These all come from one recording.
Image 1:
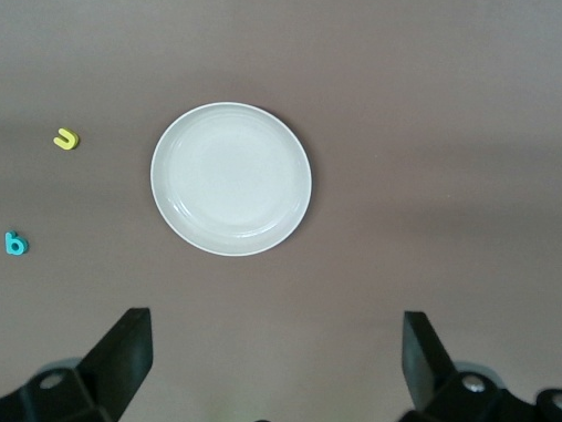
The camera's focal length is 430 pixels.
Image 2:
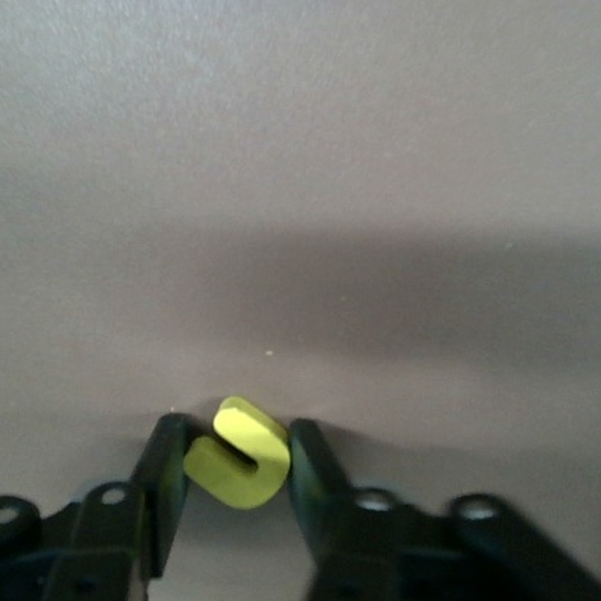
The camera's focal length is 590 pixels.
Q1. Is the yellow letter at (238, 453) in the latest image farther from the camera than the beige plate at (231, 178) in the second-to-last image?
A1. no

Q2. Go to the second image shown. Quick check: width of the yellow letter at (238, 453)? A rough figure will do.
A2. roughly 2cm

